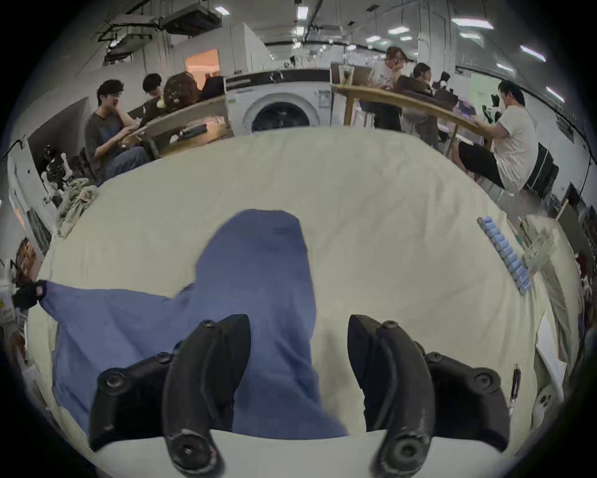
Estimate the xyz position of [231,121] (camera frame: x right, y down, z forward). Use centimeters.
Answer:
(-39.2, -68.7, 84.2)

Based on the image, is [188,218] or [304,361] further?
[188,218]

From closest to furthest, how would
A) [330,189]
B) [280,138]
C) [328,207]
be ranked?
[328,207] < [330,189] < [280,138]

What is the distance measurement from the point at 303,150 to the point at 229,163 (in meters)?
0.191

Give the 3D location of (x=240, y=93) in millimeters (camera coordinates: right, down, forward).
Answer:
(-315, -791, 714)

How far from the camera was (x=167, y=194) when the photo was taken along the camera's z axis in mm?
334

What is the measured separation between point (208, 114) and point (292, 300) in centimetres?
129.8

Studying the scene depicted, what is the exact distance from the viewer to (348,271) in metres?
0.194

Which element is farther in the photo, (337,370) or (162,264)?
(162,264)

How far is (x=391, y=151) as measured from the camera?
431 millimetres

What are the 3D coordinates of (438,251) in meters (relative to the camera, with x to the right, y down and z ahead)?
(0.203, 0.018, 0.204)

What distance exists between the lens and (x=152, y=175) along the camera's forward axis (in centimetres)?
44.3

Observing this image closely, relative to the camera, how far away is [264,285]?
6.98 inches

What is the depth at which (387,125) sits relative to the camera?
131.8 cm

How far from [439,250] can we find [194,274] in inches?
13.34

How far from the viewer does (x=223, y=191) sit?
1.023 feet

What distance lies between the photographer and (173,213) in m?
0.282

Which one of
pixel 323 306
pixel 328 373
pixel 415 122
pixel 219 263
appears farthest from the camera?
pixel 415 122

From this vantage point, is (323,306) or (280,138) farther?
(280,138)

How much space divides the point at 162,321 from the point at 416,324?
0.925 ft

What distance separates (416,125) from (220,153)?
2087mm

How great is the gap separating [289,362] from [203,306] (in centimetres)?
10.6

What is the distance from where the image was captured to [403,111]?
1401mm
